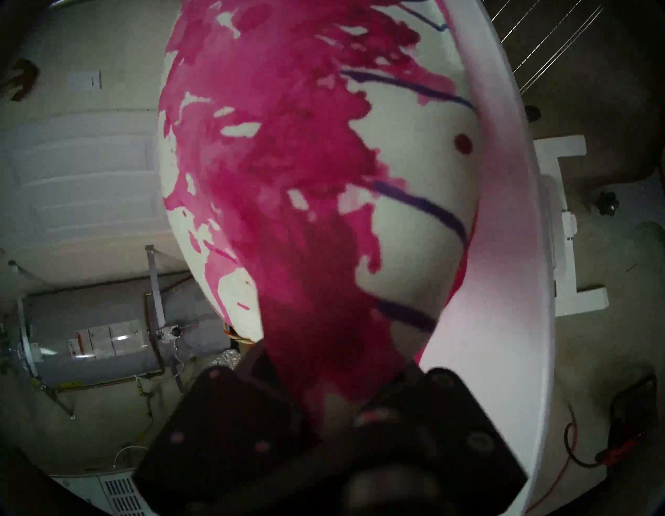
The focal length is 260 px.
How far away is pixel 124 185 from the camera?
39.86 inches

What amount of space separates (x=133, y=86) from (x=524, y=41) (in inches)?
47.73

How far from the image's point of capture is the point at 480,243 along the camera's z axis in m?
0.164

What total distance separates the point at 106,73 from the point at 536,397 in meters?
1.116

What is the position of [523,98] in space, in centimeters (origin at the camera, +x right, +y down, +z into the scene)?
(60.0, -49.9, 67.7)

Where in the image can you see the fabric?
(286, 144)

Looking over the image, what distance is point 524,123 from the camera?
0.135 meters

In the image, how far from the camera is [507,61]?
13.6 cm

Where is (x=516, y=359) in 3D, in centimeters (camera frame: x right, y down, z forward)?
(11.9, 6.5, 15.0)

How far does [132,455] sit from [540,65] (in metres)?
2.326

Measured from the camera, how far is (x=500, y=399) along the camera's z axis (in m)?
0.159

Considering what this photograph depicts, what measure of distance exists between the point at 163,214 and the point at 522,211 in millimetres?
1532

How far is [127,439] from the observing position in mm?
1364

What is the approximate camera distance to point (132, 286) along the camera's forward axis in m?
1.489

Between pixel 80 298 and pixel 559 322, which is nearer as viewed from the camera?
pixel 559 322

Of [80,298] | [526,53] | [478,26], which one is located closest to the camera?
[478,26]

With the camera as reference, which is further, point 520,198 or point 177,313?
point 177,313

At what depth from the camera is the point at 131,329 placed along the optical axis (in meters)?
1.322
